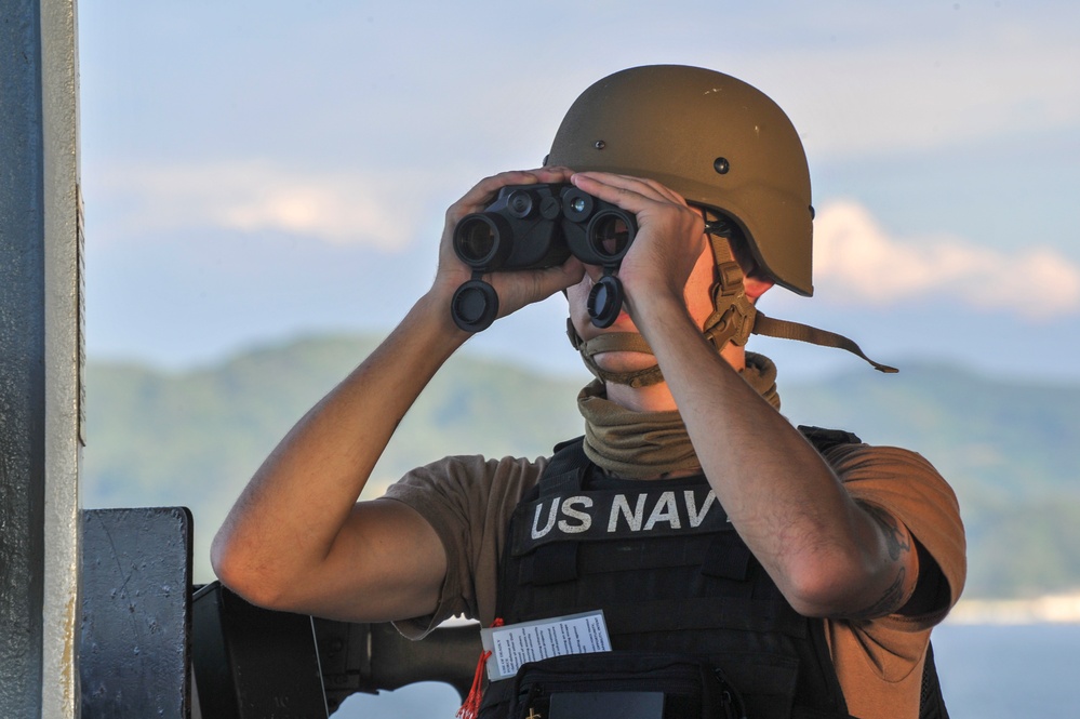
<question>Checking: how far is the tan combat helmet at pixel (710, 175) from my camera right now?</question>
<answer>2.06 m.</answer>
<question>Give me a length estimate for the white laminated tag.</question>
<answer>0.12 m.</answer>
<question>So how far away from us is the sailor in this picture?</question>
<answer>1.98 m.</answer>
